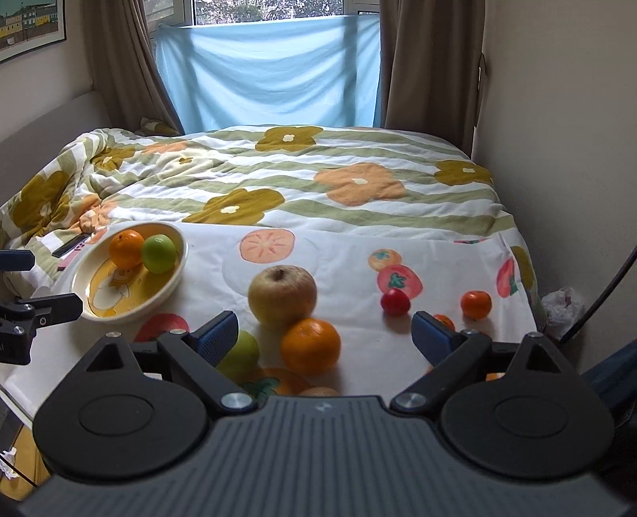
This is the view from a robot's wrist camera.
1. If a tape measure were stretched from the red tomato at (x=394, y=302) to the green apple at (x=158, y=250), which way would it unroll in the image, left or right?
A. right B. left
B. left
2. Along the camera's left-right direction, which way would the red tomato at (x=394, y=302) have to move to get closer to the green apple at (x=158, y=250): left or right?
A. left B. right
A. left
